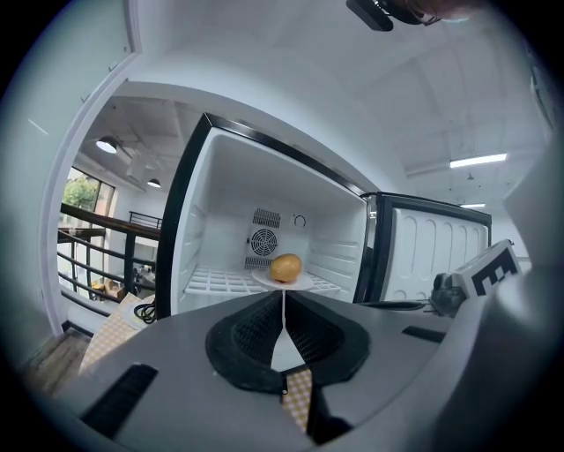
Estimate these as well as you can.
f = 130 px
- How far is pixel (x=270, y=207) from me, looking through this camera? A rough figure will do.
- 42 centimetres
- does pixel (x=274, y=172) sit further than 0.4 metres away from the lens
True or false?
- false
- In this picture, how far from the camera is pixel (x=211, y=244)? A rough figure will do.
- 34 centimetres
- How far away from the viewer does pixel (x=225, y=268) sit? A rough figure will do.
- 35 centimetres
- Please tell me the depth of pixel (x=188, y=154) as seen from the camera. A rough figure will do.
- 14 centimetres
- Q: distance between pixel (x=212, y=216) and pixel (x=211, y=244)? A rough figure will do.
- 7 centimetres
